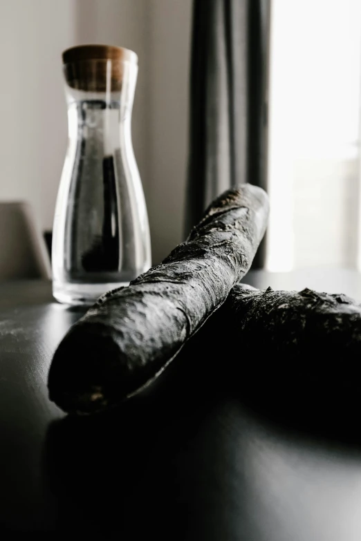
Tip to tip, the glass carafe at (99, 180) measures about 276 mm.
Tip to tip, the cork stopper at (97, 67) measures about 74 mm.
